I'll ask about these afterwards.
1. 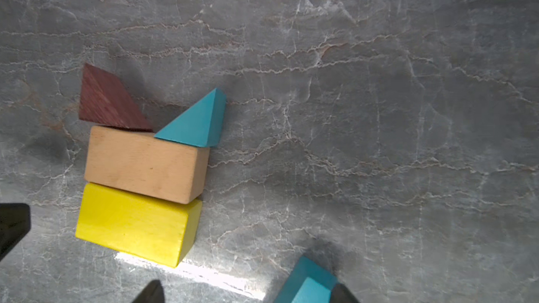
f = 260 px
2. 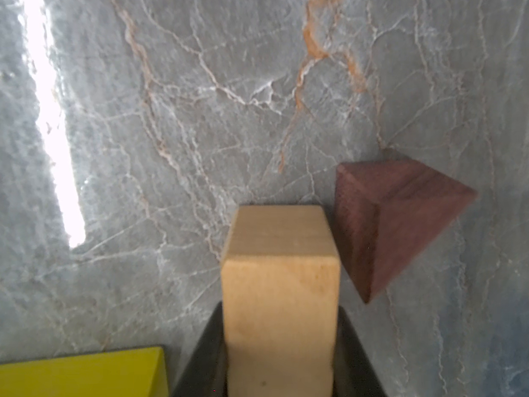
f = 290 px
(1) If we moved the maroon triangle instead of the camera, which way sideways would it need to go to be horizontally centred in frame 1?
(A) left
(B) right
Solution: (B) right
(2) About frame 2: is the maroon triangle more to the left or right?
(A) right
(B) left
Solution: (A) right
